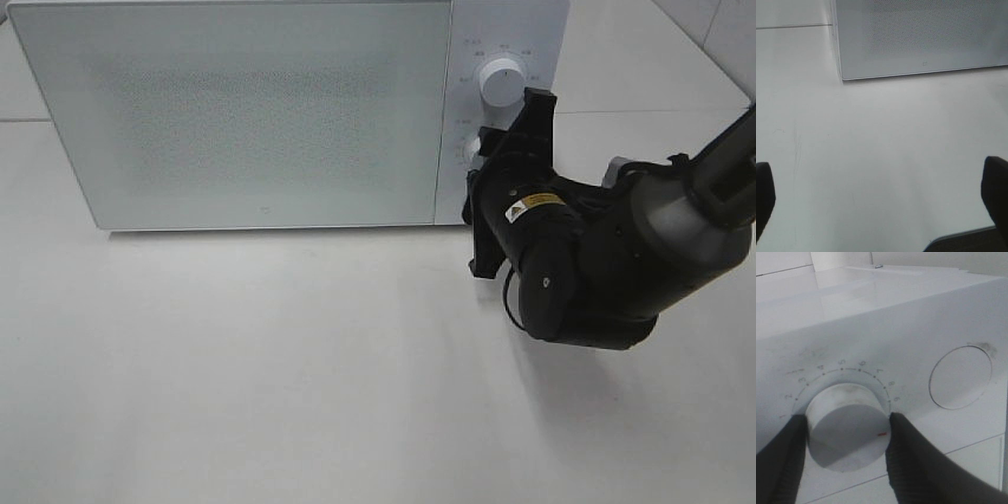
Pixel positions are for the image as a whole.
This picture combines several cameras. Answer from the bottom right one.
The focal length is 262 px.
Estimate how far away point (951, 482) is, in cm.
7.0
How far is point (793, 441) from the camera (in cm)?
9.6
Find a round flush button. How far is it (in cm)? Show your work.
Position in the image: (960, 378)
Edges: (934, 403), (985, 352)
Apparent size = √((985 − 934)² + (403 − 352)²) = 72 px
Real size ≈ 3.5 cm
Depth = focal length × real size ÷ apparent size = 262 × 3.5 ÷ 72 = 12.7 cm
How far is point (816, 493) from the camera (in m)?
0.139
